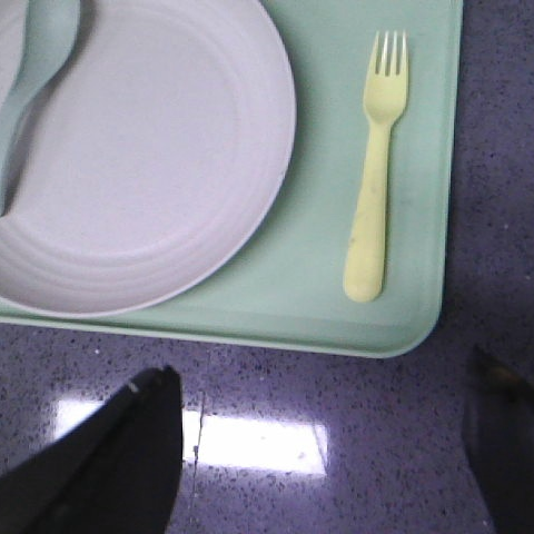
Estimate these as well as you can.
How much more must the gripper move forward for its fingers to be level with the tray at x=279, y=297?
I'd say 18.7 cm.

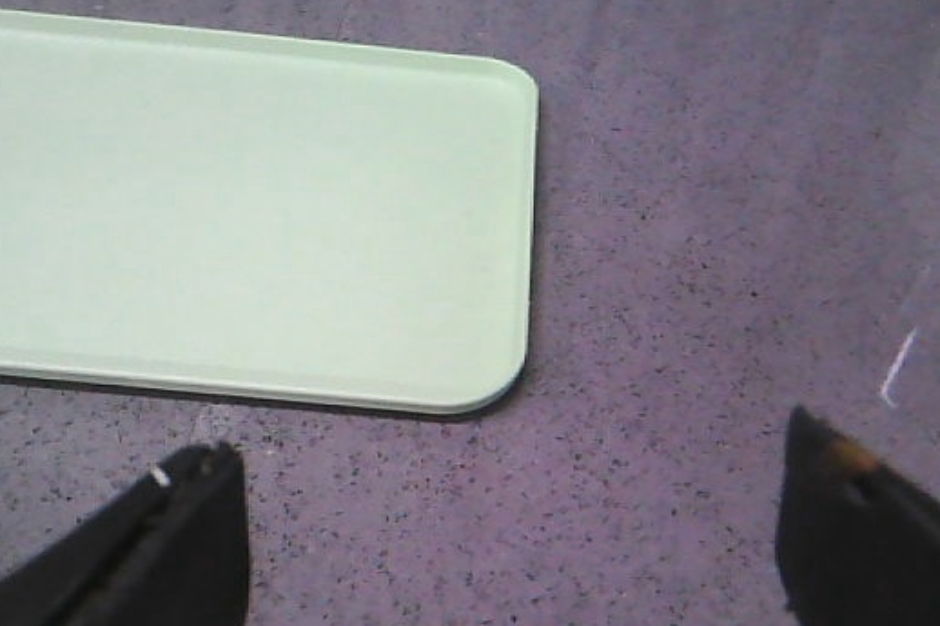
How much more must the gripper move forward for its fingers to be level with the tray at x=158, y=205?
I'd say 31.5 cm.

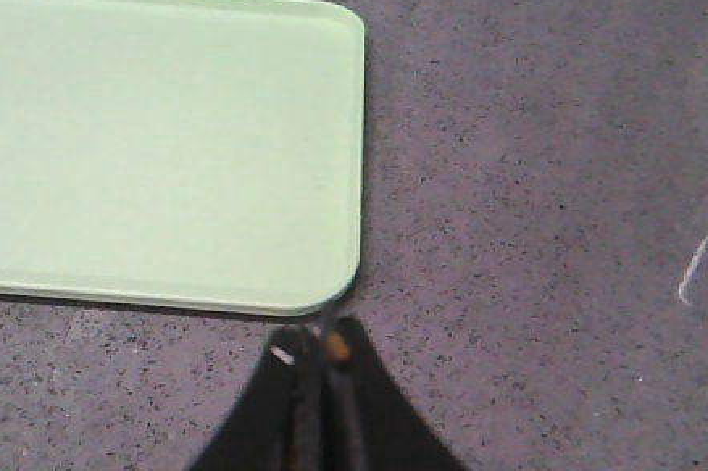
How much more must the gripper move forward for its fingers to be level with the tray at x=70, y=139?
I'd say 31.6 cm.

